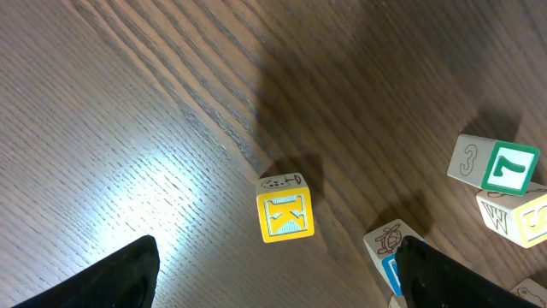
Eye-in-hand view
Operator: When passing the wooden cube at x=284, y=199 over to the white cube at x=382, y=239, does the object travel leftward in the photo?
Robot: No
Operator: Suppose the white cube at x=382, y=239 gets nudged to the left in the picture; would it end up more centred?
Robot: Yes
